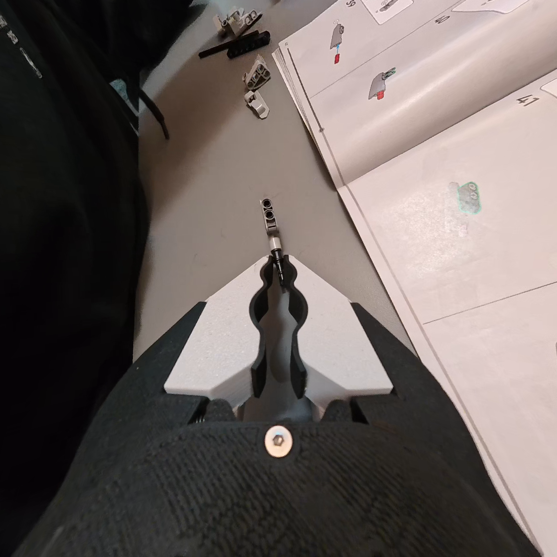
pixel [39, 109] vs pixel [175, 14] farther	pixel [175, 14]
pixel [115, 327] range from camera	20.1cm
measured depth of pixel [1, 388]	14.2cm
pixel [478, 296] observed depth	10.8cm
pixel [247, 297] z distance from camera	9.7cm
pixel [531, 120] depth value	11.6cm
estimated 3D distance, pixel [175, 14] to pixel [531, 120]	46.8cm
